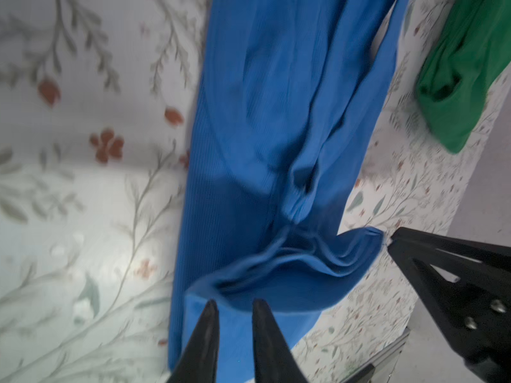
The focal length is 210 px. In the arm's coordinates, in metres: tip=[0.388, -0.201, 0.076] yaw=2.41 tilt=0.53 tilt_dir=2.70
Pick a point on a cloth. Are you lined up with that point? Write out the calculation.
Cloth: pixel (487, 28)
Where the gripper would land: (190, 240)
Offset right in the image ≈ 0.321 m
Offset up in the image ≈ 0.157 m
Image right, in the arm's axes = (cos(yaw), sin(yaw)) = (cos(2.41), sin(2.41)) = (-0.744, 0.668)
Image up, in the arm's axes = (-sin(yaw), cos(yaw)) = (-0.668, -0.744)
Move = offset right × image right + offset up × image up = 0.321 × (-0.744, 0.668) + 0.157 × (-0.668, -0.744) = (-0.344, 0.098) m
Goal = tip + move = (0.388, -0.201) + (-0.344, 0.098) = (0.044, -0.103) m
Distance to move = √((-0.344)² + 0.098²) = 0.358 m
Lined up (within 0.02 m)? 0.358 ≥ 0.02, so no
